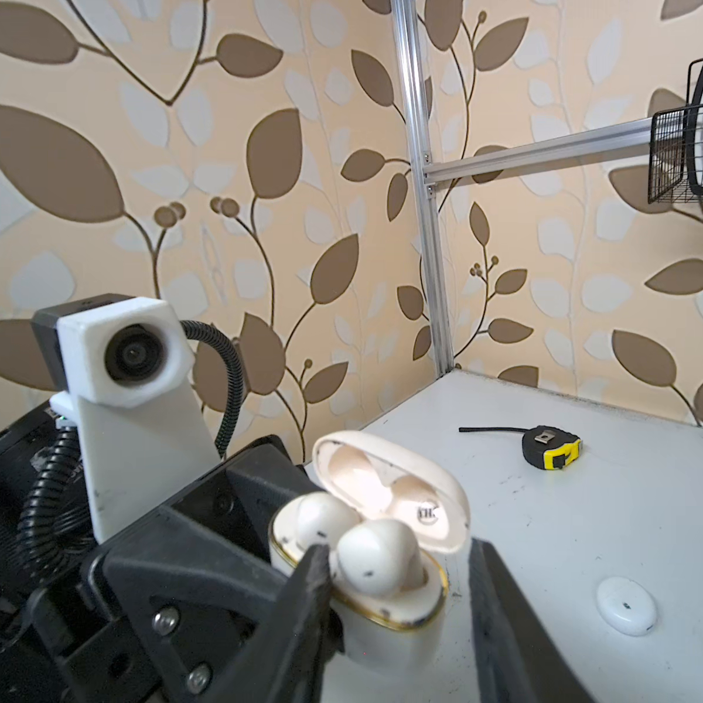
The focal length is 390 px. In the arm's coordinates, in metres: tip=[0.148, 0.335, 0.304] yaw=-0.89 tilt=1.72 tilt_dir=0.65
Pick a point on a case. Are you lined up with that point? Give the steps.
Case: at (394, 614)
Where the gripper would land, going straight down: (396, 568)
Offset right in the image ~ -0.002 m
Offset up in the image ~ -0.005 m
Image right, in the arm's axes = (cos(yaw), sin(yaw)) = (cos(-0.89), sin(-0.89)) = (0.629, -0.777)
Image up, in the arm's axes = (-sin(yaw), cos(yaw)) = (0.777, 0.629)
Move = offset right * image right + offset up * image up = -0.002 * (0.629, -0.777) + (-0.005) * (0.777, 0.629) = (-0.005, -0.002) m
Target = tip + move = (0.148, 0.335) + (-0.005, -0.002) = (0.143, 0.333) m
Length of the move = sqrt((-0.005)**2 + (-0.002)**2) = 0.005 m
Lined up (within 0.02 m)? 0.005 < 0.02, so yes
